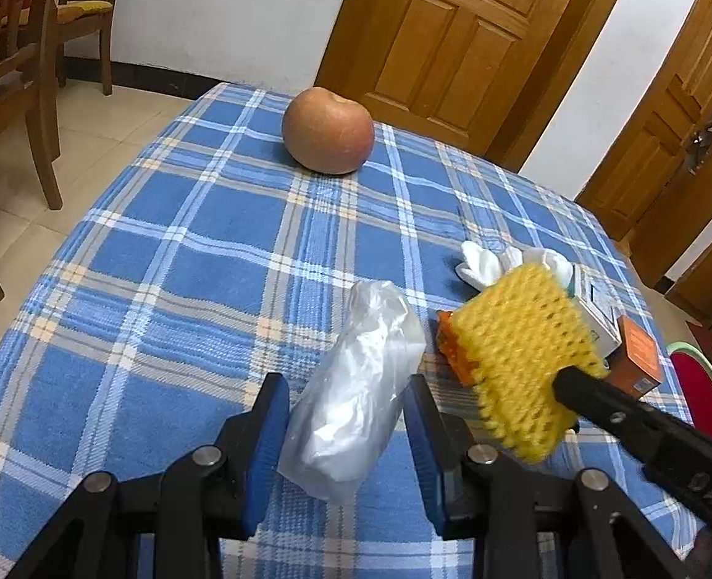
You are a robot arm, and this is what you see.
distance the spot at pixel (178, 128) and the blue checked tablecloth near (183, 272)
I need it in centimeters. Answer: 17.1 cm
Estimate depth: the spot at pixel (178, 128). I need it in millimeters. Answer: 283 mm
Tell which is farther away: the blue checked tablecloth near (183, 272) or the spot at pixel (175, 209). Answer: the spot at pixel (175, 209)
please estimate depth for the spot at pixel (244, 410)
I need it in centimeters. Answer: 15.4 cm
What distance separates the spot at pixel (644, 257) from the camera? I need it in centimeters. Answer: 199.3 cm
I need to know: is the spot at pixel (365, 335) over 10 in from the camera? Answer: no
